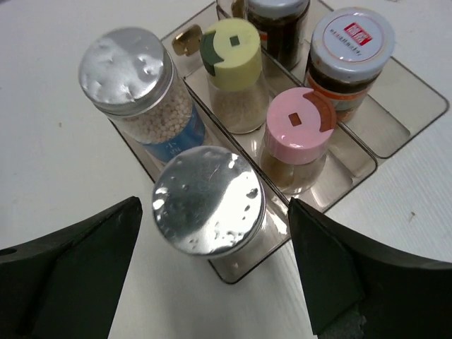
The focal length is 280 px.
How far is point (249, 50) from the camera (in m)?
0.21
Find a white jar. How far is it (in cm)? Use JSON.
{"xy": [129, 78], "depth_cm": 16.4}
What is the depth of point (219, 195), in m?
0.14
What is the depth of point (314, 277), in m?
0.11
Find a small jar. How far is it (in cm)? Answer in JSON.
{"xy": [300, 126], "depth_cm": 18.6}
